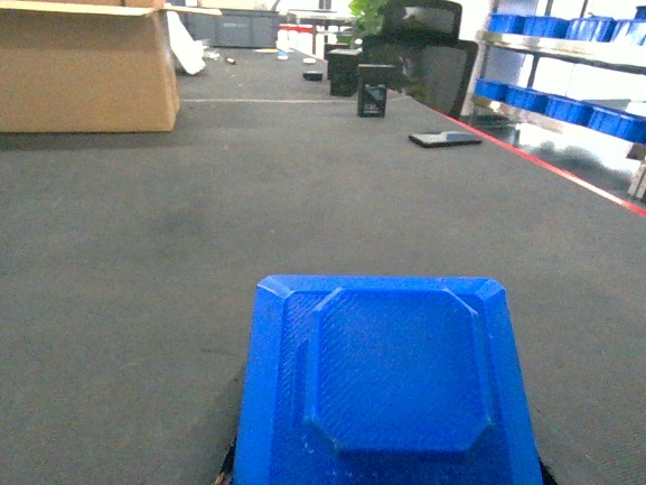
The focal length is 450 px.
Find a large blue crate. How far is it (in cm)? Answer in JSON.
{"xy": [385, 413], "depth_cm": 6.4}
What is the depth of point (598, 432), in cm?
35.4
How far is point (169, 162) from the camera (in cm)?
86.1
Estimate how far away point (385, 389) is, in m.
0.066
